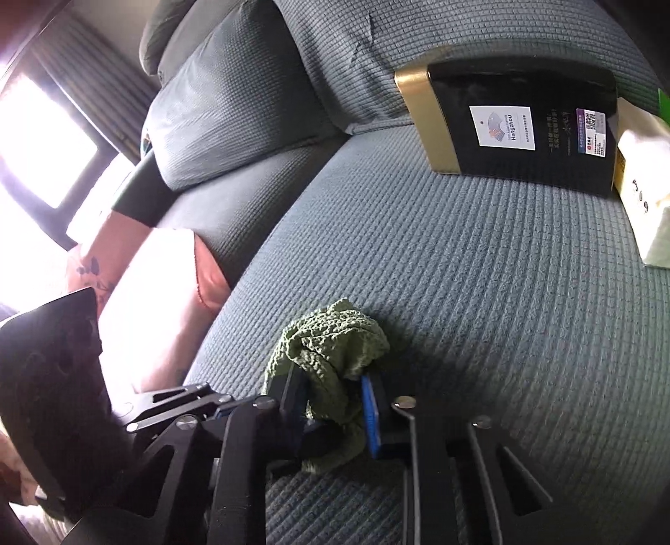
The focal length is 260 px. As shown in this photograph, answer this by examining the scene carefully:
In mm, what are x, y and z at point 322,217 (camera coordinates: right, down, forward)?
(-10, -66, 242)

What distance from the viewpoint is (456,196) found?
163 mm

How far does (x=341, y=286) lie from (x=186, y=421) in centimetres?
13.2

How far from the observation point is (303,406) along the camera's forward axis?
85 mm

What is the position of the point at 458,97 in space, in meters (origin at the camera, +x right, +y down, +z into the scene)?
(0.078, -0.117, 0.114)

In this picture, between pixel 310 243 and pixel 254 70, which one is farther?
pixel 254 70

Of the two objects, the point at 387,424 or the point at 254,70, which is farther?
the point at 254,70

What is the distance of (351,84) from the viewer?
25.8cm

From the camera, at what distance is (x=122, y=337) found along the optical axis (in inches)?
13.18

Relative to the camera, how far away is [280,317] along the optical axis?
0.196 meters

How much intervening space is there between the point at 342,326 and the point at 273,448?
0.054m

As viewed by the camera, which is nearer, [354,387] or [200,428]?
[200,428]

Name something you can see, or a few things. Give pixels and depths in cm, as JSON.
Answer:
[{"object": "pink cushion", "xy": [159, 293], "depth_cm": 33.5}, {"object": "grey back cushion", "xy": [218, 104], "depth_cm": 33.8}]

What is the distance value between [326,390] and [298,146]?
38.0 centimetres

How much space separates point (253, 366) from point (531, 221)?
0.707 ft

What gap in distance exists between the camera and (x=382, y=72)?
8.53 inches

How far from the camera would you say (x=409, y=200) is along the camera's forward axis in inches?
7.41

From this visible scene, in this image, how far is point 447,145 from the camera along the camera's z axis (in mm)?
153
